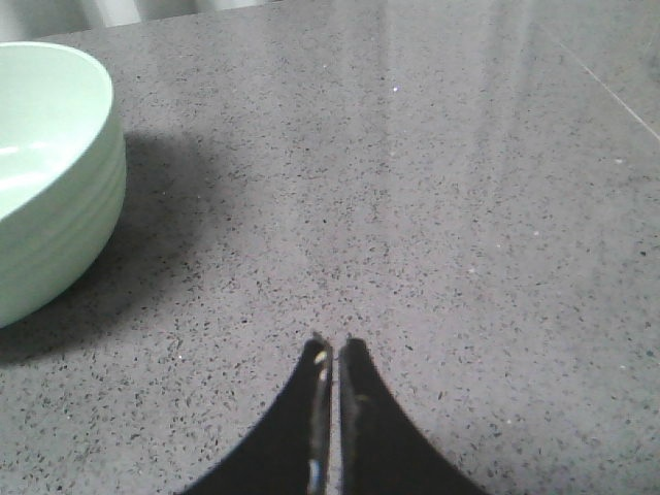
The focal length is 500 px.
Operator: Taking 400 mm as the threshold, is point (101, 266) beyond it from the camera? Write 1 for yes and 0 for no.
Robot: 0
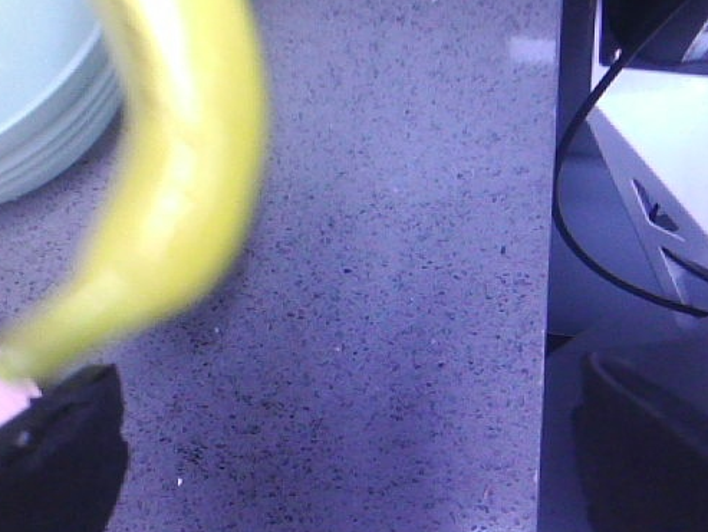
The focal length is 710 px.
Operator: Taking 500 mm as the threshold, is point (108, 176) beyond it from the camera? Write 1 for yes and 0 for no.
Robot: 0
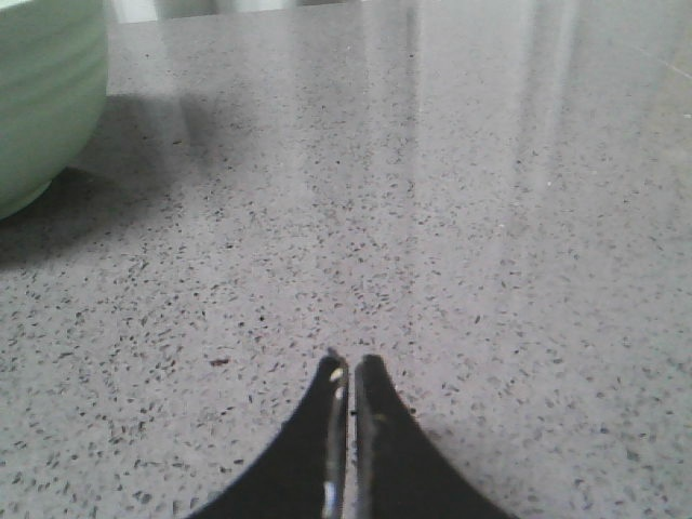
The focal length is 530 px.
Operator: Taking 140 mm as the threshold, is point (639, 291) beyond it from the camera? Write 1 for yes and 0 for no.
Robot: 1
